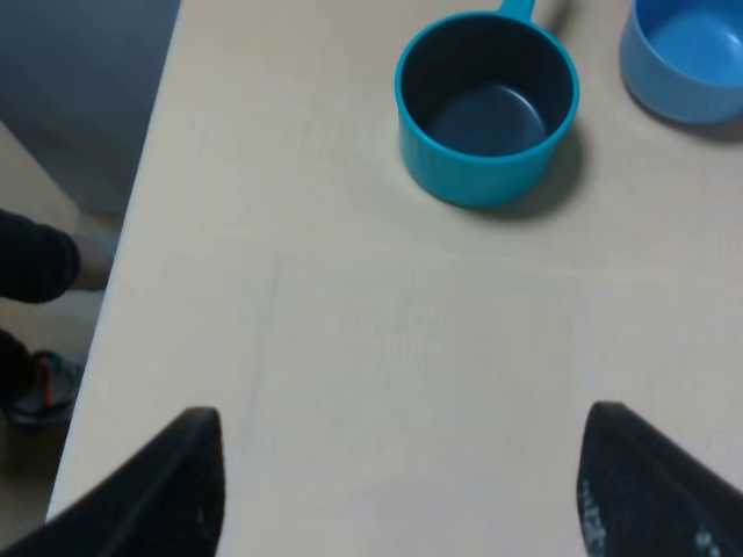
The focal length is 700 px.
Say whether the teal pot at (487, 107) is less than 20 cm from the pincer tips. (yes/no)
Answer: no
